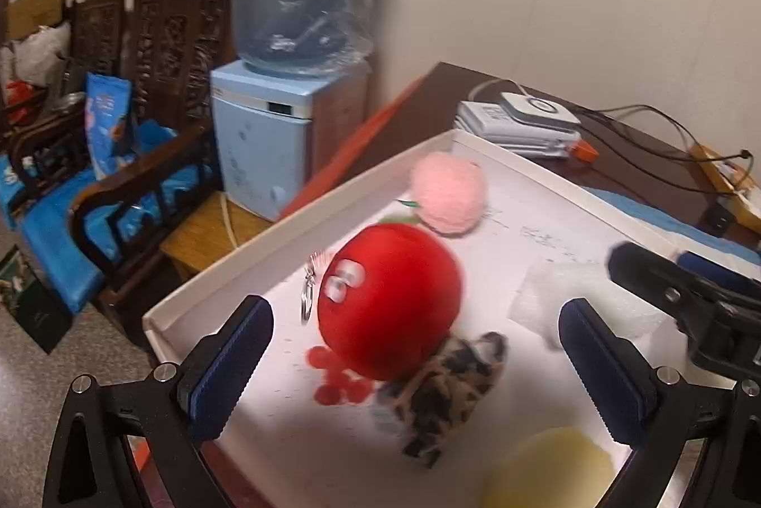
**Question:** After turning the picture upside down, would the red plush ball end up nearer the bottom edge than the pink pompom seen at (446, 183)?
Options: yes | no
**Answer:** no

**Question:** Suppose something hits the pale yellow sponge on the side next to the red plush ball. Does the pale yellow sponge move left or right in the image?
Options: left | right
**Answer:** right

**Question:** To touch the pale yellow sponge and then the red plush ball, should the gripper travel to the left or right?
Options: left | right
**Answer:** left

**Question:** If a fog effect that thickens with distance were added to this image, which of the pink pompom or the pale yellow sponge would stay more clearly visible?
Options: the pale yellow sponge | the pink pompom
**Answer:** the pale yellow sponge

